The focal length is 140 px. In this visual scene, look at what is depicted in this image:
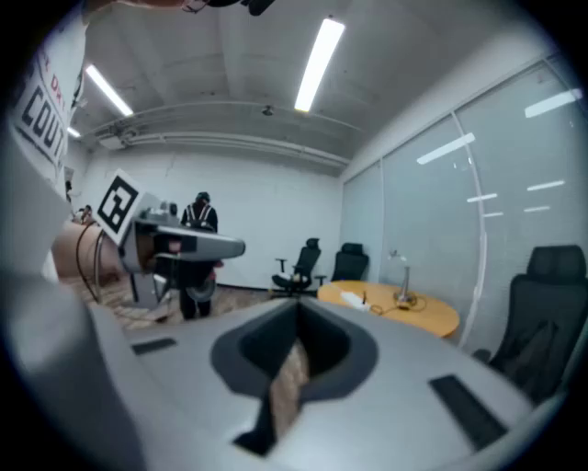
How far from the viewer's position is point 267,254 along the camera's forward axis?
8.500 ft

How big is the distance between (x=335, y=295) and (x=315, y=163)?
9.363 feet

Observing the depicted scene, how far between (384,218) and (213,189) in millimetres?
3008

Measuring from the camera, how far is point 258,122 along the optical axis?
7.891 ft

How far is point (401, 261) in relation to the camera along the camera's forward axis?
123.9 centimetres

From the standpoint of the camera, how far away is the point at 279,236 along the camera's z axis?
104.41 inches

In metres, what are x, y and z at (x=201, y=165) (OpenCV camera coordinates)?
(-2.038, -1.425, 2.426)

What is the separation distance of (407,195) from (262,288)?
2718mm

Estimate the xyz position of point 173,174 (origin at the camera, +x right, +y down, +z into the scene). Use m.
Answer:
(-2.716, -1.263, 2.281)

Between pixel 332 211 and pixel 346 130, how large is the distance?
1.803 m

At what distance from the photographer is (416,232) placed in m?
1.107

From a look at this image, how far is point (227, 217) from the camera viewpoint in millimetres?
2495

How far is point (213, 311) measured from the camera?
60.30 inches

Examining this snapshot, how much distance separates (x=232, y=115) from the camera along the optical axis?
87.00 inches

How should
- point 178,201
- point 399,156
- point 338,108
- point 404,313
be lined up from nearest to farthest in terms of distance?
point 404,313, point 399,156, point 338,108, point 178,201

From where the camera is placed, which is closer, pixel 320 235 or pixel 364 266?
pixel 364 266
